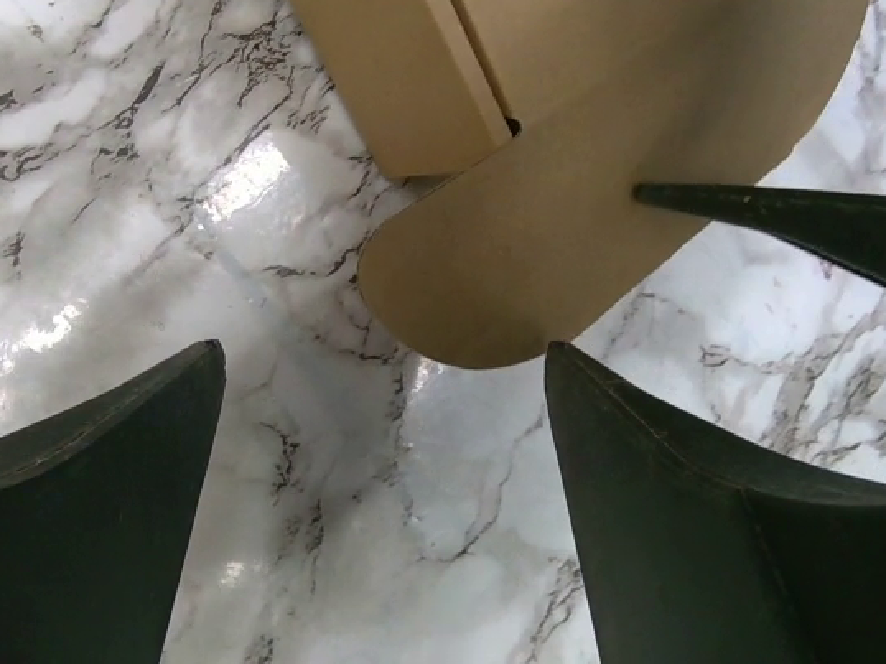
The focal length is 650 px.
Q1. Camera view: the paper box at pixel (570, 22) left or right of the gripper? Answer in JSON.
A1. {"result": "right"}

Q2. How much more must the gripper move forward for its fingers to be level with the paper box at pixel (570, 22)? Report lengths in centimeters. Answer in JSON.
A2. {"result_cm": 4.6}

